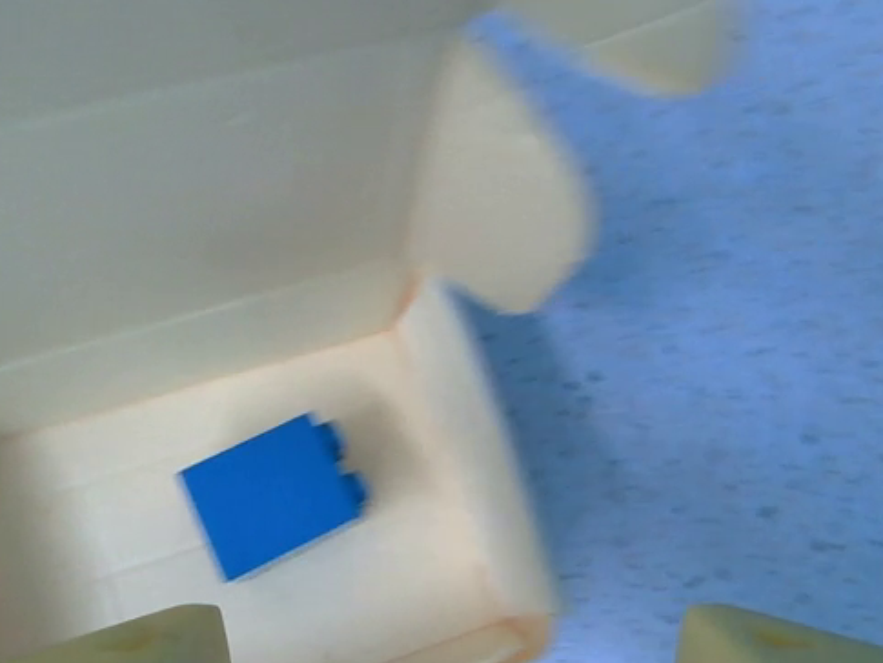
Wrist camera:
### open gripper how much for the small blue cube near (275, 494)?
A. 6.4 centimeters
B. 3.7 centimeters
B. 3.7 centimeters

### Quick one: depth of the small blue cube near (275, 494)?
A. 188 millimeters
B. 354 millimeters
A. 188 millimeters

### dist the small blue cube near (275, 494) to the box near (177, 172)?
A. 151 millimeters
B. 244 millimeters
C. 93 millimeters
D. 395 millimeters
C. 93 millimeters

